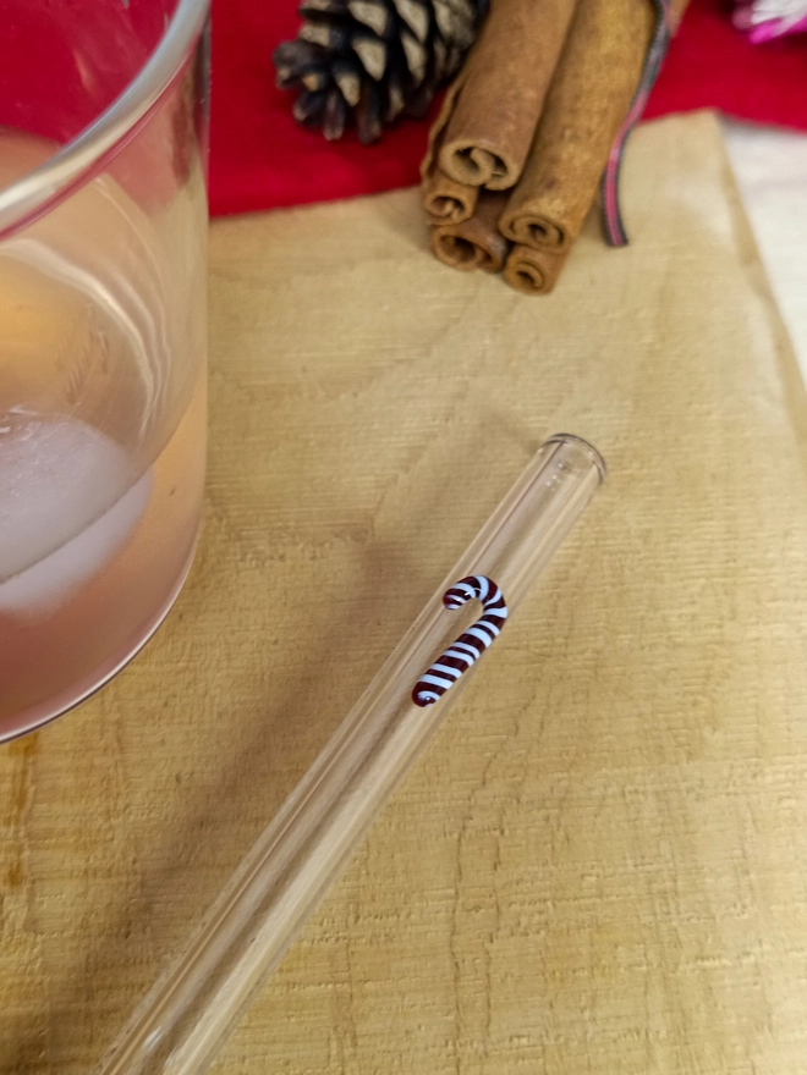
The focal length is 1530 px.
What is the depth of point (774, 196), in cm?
26.4
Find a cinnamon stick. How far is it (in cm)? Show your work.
Pixel: (446, 197)
Edges: (424, 170), (466, 219)
Apparent size = √((466 - 424)² + (219 - 170)²) = 65 px
True size ≈ 1.0 cm
Distance from the camera = focal length × true size / apparent size = 1530 × 1.0 / 65 = 23.5 cm
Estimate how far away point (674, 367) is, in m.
0.239
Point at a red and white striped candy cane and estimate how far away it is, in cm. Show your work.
Pixel: (466, 639)
Edges: (426, 705), (493, 582)
Apparent size = √((493 - 426)² + (705 - 582)²) = 140 px
True size ≈ 1.8 cm
Distance from the camera = focal length × true size / apparent size = 1530 × 1.8 / 140 = 19.7 cm
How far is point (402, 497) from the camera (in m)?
0.224
